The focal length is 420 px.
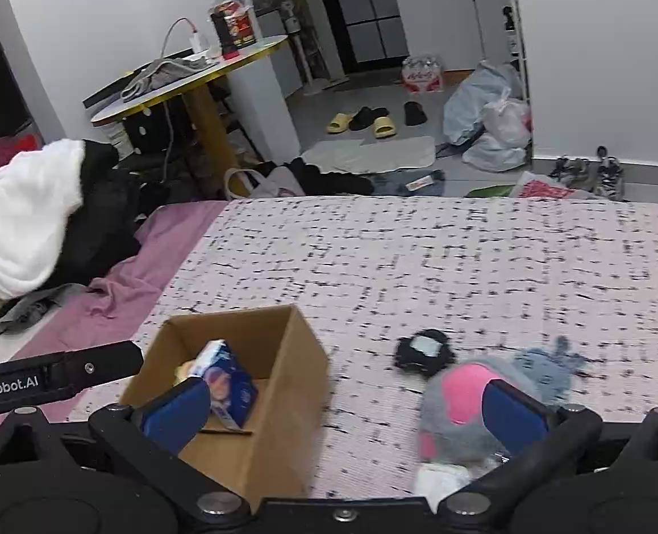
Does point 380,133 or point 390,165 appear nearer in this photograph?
point 390,165

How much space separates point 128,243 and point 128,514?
2.796 feet

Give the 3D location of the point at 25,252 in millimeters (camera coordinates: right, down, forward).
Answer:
(-603, -33, 686)

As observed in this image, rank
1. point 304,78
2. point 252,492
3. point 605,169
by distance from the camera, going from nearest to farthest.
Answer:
point 252,492 → point 605,169 → point 304,78

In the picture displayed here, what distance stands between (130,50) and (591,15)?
1794 millimetres

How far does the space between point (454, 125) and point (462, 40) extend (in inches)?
41.66

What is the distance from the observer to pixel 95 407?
47.8 cm

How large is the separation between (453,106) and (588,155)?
0.598 m

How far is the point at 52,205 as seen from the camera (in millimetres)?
695

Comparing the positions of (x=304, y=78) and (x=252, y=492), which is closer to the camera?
(x=252, y=492)

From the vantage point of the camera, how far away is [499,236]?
1.696 feet

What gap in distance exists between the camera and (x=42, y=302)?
28.80 inches

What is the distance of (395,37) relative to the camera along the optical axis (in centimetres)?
287.0

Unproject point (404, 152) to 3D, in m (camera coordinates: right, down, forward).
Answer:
(0.327, -0.502, 1.798)

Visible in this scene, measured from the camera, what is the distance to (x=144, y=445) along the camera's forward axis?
0.230 ft

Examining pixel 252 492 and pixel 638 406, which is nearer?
pixel 252 492

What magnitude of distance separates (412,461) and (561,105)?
4.447 feet

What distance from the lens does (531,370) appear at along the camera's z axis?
0.337m

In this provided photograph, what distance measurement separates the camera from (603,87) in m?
1.098

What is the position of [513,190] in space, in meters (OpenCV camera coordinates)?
(0.594, -0.252, 1.265)

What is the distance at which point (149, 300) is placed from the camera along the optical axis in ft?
2.143

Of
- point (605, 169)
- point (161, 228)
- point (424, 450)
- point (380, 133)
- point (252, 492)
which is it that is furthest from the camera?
point (380, 133)

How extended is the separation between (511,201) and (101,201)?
0.738 meters
